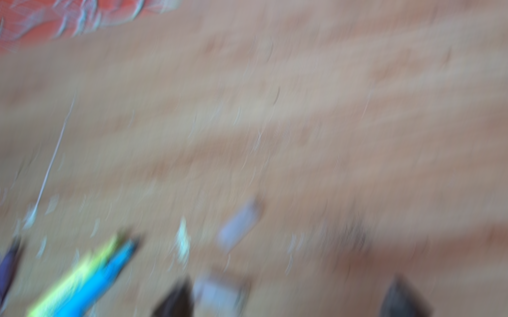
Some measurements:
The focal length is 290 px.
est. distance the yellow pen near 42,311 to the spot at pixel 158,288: 8.3 cm
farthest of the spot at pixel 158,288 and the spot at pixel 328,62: the spot at pixel 328,62
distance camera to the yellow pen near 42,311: 24.0 cm
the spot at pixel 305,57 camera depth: 33.1 cm
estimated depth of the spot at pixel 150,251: 25.4 cm
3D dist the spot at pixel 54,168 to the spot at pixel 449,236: 38.9 cm
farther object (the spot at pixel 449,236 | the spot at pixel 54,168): the spot at pixel 54,168
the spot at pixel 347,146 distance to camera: 24.9 cm
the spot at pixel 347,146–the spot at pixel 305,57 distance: 13.4 cm
